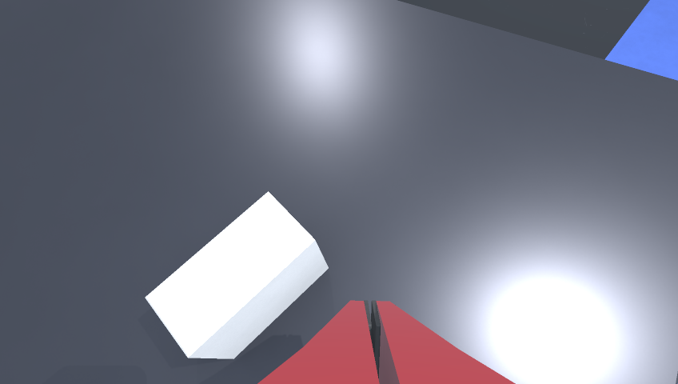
Input: I want to know how far the box @ (238,282) is from the camera. (in m) A rough figure will do.
Output: In this image, the depth of the box @ (238,282) is roughly 0.15 m.
Input: Please report the distance between the lens and point (182,115). (in m) A rough figure will do.
Output: Along the camera's viewing axis, point (182,115) is 0.25 m out.
Input: Estimate depth: point (576,166). (in m) A rough figure will do.
Output: The distance between the camera and point (576,166) comes out to 0.22 m.
Input: Please determine whether point (370,33) is closer to the camera than point (588,112). Write 1 for yes and 0 for no.
Output: 0
Input: For this image, determine the depth of point (64,233). (in m) A rough figure will do.
Output: The image puts point (64,233) at a depth of 0.23 m.
Input: Along the viewing direction, how far away is point (119,356), in m? A rough figure will do.
Output: Point (119,356) lies at roughly 0.20 m from the camera.
Input: Is the gap between the camera and point (128,247) smaller than 0.4 m? Write 1 for yes and 0 for no.
Output: 1
